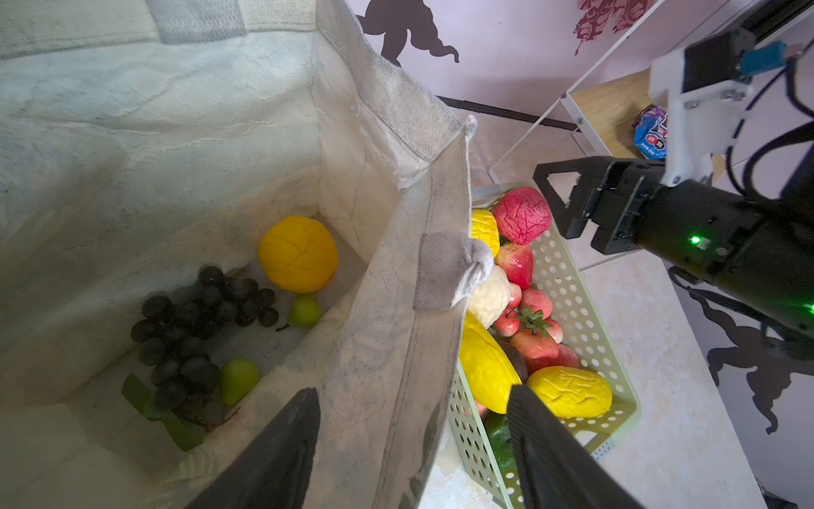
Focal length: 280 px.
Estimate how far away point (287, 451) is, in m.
0.07
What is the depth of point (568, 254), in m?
0.38
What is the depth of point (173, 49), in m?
0.14
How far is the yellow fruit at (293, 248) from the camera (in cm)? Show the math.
Real size ≈ 7.1 cm
Opposite edges: (277, 223), (320, 288)
Apparent size = √((320 - 277)² + (288 - 223)²) = 78 px
Depth = focal length × real size / apparent size = 280 × 7.1 / 78 = 25.5 cm
